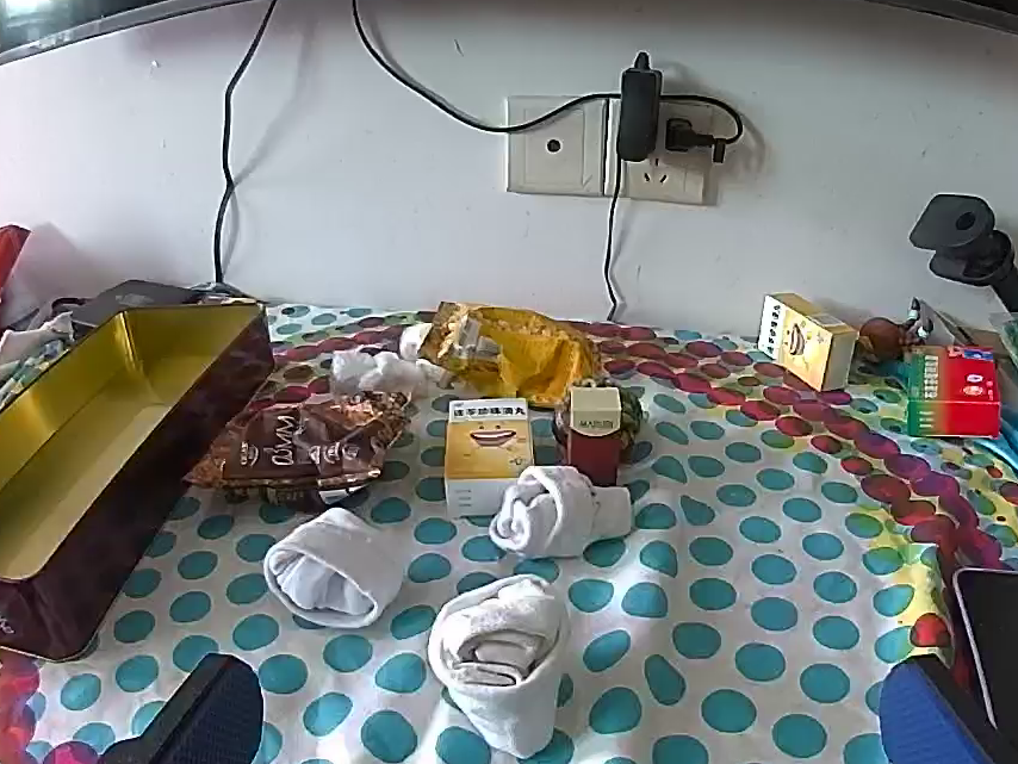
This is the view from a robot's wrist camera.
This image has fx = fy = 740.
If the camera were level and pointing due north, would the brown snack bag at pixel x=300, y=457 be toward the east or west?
West

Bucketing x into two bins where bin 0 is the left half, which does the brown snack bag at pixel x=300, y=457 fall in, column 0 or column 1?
Column 0

